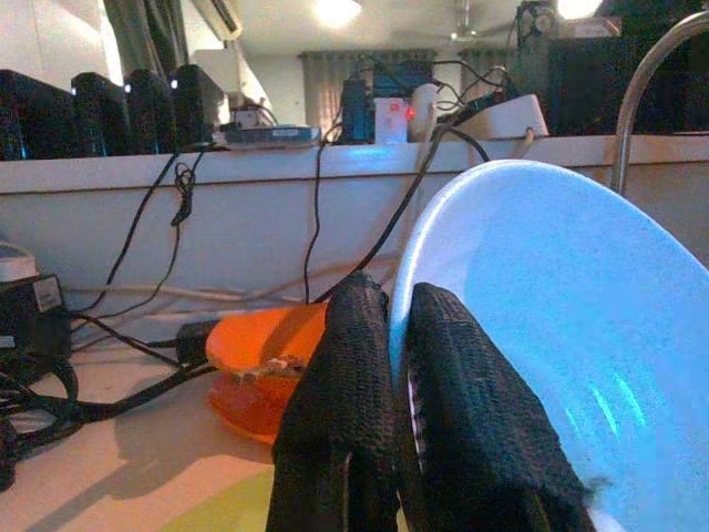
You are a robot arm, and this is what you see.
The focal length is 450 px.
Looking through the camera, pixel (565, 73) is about 0.633 m away.
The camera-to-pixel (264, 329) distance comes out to 0.477 m.
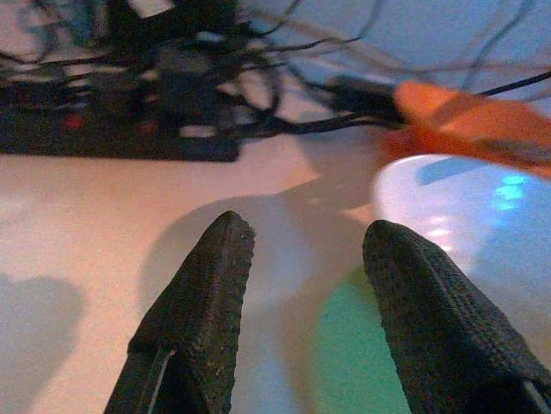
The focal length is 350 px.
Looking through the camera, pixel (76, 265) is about 0.204 m away.
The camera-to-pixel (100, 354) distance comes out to 0.166 m.
